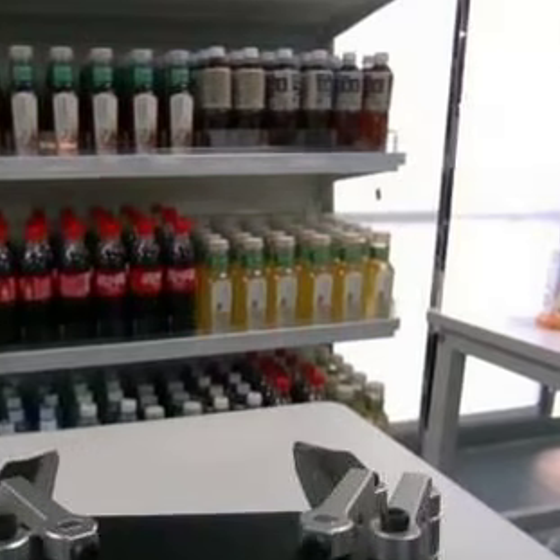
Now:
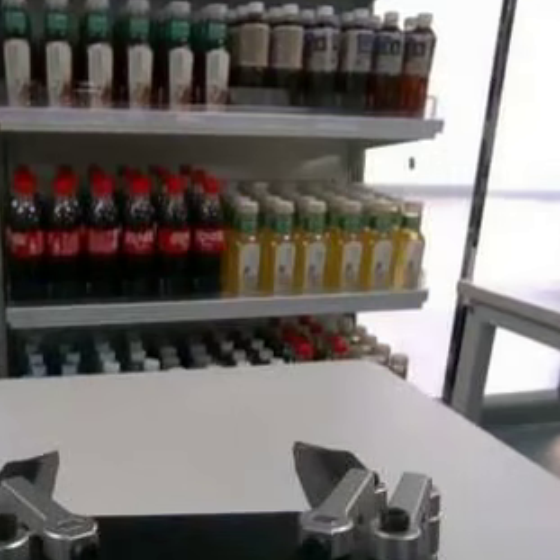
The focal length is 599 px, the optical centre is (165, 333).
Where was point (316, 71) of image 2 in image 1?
[278, 110]
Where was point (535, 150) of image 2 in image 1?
[500, 174]
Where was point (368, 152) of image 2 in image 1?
[335, 184]
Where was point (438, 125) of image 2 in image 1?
[400, 157]
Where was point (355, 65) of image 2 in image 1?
[316, 104]
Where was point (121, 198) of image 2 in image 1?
[92, 241]
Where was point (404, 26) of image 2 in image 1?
[362, 64]
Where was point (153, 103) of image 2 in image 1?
[120, 148]
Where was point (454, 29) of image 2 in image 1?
[413, 63]
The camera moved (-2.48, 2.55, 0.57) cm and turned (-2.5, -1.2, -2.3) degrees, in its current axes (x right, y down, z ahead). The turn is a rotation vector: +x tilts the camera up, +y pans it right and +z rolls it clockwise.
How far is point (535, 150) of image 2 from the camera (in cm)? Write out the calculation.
Match in image 1: (500, 174)
Lens distortion: small
With the camera's turn undone = (500, 174) rotated by (2.5, 1.2, 2.3) degrees = (528, 158)
Disparity in y = 158 - 150 = 8 px, too small to triangulate
Depth ≈ 191.8 cm
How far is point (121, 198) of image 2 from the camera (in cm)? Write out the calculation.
Match in image 1: (92, 241)
Lens distortion: small
With the camera's turn undone = (92, 241) rotated by (2.5, 1.2, 2.3) degrees = (108, 212)
Disparity in y = 212 - 198 = 14 px
Pixels from centre = 212 - 333 = -121 px
Depth = (focal length × move down - pixels from centre × move ahead) / disparity = (599 × 2.55 - (-121) × 0.57) / 14 = (1527.45 - (-68.97)) / 14 = 1596.42 / 14 = 114.0 cm
